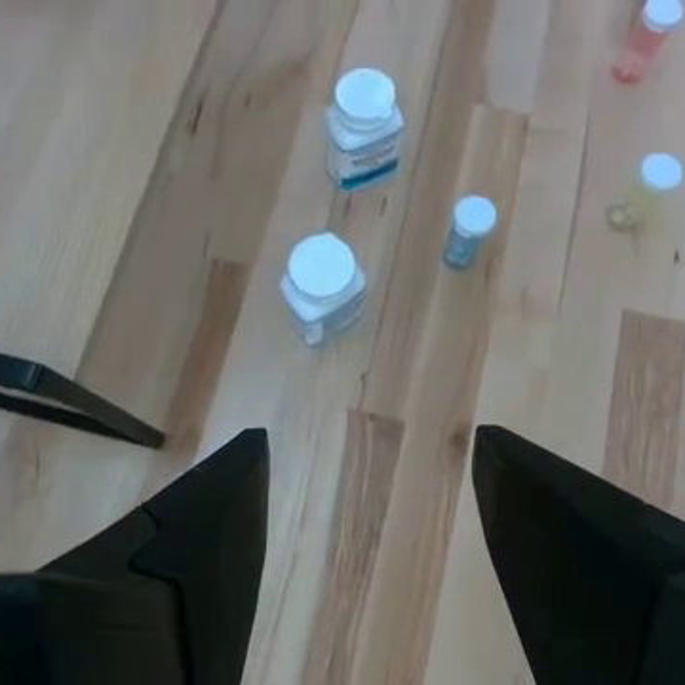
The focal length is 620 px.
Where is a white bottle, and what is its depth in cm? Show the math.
Position in the image: (322, 286)
Endpoints: (287, 304), (359, 268)
Span in the image = √((359 - 287)² + (304 - 268)²) = 80 px
Real span ≈ 4.9 cm
Depth = focal length × real span / span in the image = 620 × 4.9 / 80 = 38.0 cm
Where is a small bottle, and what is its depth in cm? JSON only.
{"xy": [366, 122], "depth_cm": 39.6}
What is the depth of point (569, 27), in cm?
50.8
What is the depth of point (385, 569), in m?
0.39
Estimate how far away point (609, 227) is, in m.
0.46
